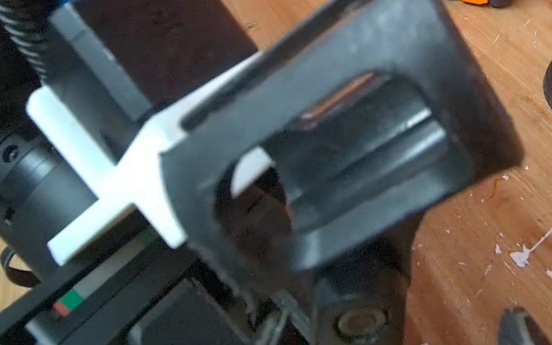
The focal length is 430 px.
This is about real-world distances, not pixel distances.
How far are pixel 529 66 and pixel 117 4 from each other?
1.197 ft

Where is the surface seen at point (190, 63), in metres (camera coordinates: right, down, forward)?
(-0.016, -0.021, 0.092)

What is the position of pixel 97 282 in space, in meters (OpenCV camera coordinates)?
(-0.047, 0.027, 0.149)

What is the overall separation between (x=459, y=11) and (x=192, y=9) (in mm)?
404

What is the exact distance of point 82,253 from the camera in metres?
0.153

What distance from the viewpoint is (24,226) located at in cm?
17.8

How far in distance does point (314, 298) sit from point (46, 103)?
0.072 m

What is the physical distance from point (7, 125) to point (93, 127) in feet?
0.324

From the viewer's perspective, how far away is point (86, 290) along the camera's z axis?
0.486 ft

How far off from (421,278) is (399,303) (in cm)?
19.3

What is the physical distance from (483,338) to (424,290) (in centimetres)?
4.0

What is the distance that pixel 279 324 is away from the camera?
3.65 inches

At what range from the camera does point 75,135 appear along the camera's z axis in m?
0.111

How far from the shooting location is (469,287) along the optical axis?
24.6 centimetres

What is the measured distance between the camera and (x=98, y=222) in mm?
125

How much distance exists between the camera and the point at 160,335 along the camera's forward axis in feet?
0.471

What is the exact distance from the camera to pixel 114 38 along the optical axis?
0.290ft

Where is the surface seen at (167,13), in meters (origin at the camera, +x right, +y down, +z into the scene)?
(-0.021, -0.031, 0.094)
